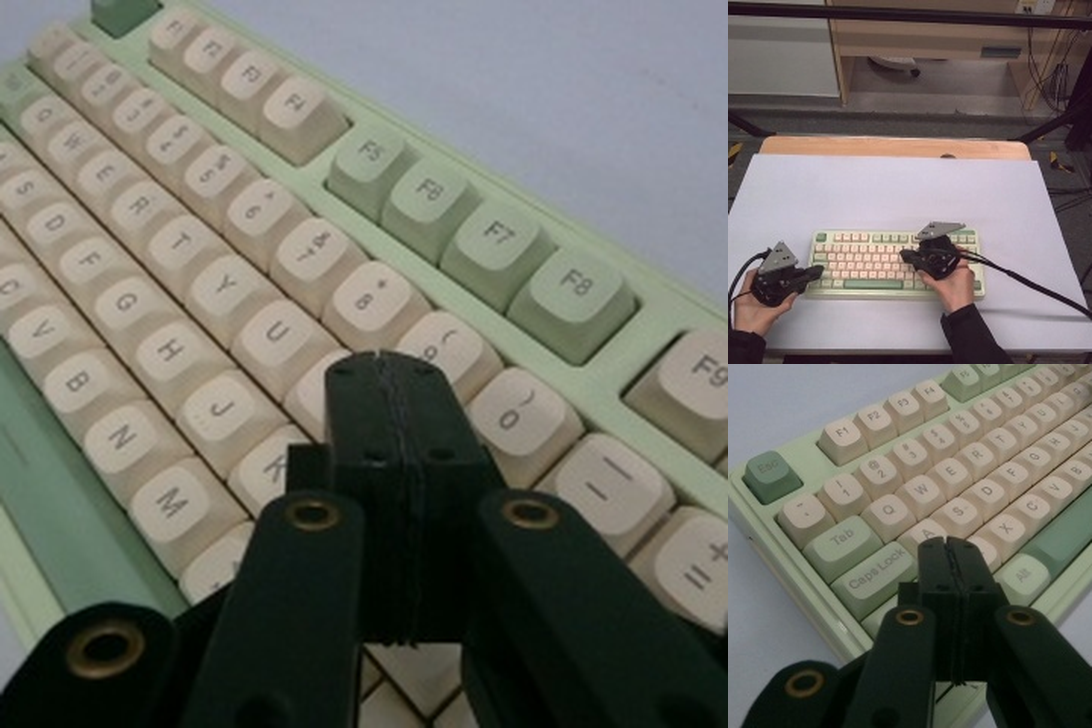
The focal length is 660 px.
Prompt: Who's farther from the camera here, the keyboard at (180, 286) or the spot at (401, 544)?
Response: My answer is the keyboard at (180, 286).

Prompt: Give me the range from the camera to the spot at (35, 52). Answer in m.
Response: It's 0.203 metres away.

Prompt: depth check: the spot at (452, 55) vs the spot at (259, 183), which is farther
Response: I'd go with the spot at (452, 55).

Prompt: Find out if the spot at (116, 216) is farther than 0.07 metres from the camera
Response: Yes.

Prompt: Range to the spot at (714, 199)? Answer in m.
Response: It's 0.183 metres away.

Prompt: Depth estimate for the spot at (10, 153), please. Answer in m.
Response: Maybe 0.183 metres.

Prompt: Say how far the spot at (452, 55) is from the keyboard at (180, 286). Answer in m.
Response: I get 0.139 metres.

